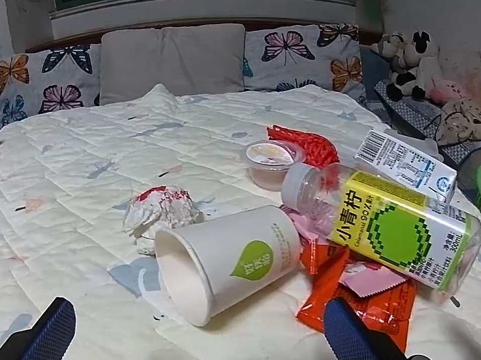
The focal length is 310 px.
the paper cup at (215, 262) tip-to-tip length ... 10.1 centimeters
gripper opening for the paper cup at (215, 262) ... 5.3 centimeters
